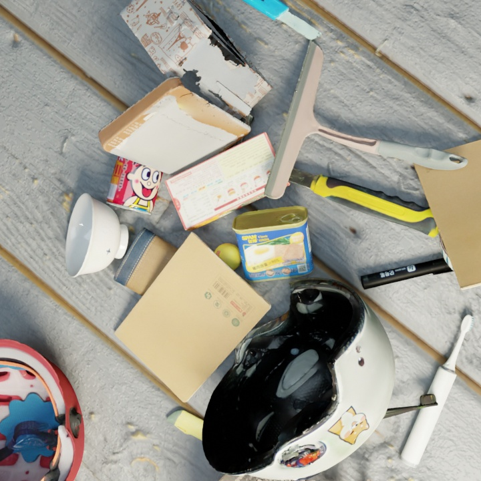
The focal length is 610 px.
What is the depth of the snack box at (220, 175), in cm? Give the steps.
Endpoints: (174, 206), (274, 157)
Actual size ≈ 15.3 cm
Size in pixels = √((274 − 174)² + (206 − 157)²) = 111 px
Distance = focal length × actual size ÷ size in pixels = 610 × 15.3 ÷ 111 = 84.1 cm
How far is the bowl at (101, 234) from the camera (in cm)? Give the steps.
Endpoints: (87, 193), (87, 274)
Actual size ≈ 11.4 cm
Size in pixels = 274 − 193 = 81 px
Distance = focal length × actual size ÷ size in pixels = 610 × 11.4 ÷ 81 = 85.9 cm
